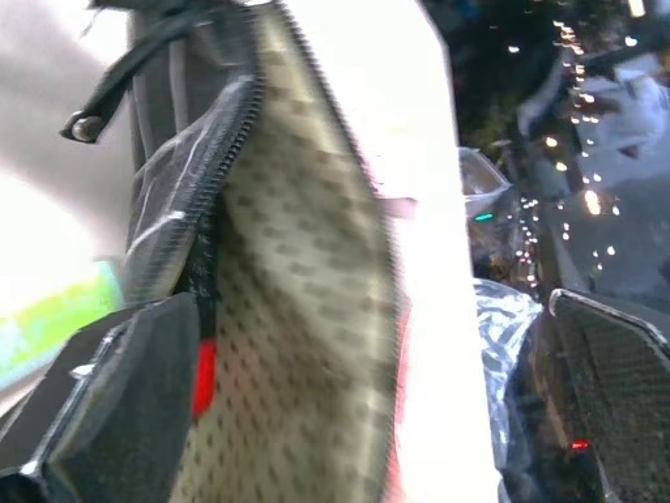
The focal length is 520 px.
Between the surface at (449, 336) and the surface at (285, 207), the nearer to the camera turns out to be the surface at (285, 207).
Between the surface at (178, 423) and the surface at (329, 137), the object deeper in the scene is the surface at (329, 137).
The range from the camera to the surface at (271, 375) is 16.4 cm.
